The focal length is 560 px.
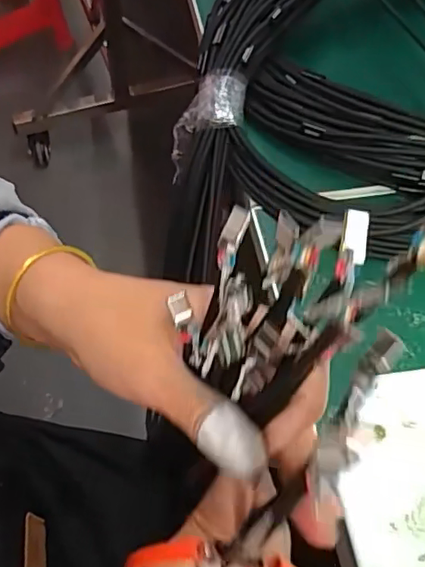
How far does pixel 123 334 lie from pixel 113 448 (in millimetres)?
334

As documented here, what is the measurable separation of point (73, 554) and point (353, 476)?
215mm

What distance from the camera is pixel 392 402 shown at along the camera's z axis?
1.078ft

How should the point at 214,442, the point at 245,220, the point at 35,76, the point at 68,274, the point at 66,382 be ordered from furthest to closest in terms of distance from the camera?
1. the point at 35,76
2. the point at 66,382
3. the point at 68,274
4. the point at 214,442
5. the point at 245,220

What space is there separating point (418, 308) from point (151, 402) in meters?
0.218

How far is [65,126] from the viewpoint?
1327 millimetres

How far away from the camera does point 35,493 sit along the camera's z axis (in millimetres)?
400

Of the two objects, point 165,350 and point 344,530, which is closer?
point 165,350

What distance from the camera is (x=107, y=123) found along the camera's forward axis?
142.7 centimetres

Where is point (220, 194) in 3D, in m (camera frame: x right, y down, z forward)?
(0.005, -0.073, 0.453)

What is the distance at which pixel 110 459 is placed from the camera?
504 mm

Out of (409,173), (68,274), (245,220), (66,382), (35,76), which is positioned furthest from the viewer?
(35,76)

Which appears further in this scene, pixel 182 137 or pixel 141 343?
pixel 182 137

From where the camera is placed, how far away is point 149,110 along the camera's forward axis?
1.379 metres

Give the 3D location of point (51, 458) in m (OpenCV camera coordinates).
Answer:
(-0.126, 0.134, 0.434)

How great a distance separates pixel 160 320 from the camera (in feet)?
0.715

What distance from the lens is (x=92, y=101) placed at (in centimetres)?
135.3

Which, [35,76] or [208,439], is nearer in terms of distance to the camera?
[208,439]

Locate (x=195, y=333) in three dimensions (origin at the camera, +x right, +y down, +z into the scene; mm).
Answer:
(-7, 18, 211)

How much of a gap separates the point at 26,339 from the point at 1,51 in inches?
60.17

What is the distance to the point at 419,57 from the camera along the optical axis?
21.09 inches

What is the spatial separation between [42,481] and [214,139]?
285 mm

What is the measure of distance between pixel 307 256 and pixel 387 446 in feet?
0.624
